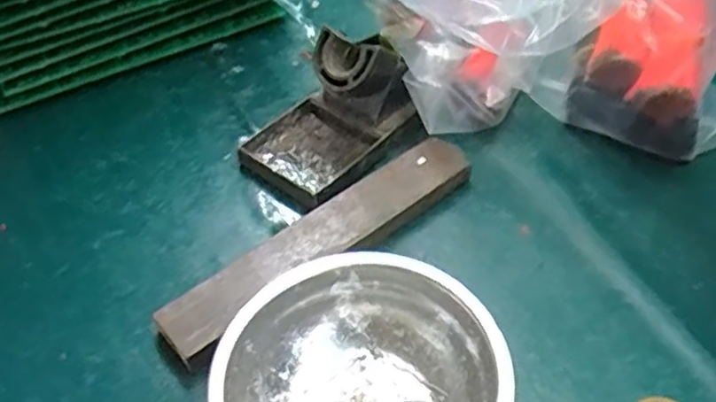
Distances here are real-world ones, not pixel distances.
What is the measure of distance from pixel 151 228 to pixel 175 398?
0.11 metres

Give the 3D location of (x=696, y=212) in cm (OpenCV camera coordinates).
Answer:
(19.6, 0.6, 40.3)

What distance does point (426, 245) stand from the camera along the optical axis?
39.9 centimetres

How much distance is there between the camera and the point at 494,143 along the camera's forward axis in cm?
45.4

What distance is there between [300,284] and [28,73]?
276 millimetres

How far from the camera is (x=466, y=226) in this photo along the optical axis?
0.41m

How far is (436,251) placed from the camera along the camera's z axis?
0.40 meters

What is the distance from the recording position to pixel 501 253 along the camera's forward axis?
392mm

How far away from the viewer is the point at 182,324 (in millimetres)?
351

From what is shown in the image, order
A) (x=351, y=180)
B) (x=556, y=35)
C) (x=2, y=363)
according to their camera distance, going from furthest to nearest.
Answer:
(x=351, y=180) > (x=2, y=363) > (x=556, y=35)

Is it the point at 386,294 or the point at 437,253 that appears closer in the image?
the point at 386,294

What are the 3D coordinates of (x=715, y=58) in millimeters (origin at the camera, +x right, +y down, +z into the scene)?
(195, -78, 380)

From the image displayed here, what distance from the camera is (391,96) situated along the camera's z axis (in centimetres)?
43.8

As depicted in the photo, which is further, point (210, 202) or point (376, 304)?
point (210, 202)

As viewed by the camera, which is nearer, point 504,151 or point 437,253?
point 437,253

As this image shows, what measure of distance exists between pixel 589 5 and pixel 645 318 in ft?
0.52

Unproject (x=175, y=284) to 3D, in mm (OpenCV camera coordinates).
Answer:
(-101, 46, 385)

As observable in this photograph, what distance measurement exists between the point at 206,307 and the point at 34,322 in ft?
0.32

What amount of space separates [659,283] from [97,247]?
315 millimetres

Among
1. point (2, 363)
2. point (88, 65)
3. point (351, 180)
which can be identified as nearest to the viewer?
point (2, 363)

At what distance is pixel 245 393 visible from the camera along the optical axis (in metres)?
0.32

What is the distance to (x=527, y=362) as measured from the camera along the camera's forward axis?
34.3cm

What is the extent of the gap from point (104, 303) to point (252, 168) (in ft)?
0.39
